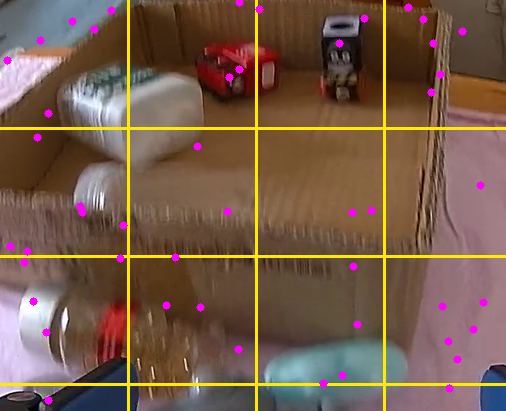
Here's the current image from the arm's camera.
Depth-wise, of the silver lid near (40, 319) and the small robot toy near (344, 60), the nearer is the silver lid.
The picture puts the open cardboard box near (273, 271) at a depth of 207 mm.
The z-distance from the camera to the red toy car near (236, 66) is 370 mm.
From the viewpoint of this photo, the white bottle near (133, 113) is 295 mm away.
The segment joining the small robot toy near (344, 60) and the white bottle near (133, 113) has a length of 147 mm.
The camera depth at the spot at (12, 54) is 732 mm.
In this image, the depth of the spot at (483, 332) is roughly 241 mm.
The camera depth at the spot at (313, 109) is 368 mm.
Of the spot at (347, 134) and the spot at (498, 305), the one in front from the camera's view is the spot at (498, 305).
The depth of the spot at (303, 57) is 403 mm.
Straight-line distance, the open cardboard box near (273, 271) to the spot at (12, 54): 694 mm.
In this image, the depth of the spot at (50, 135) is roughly 339 mm.
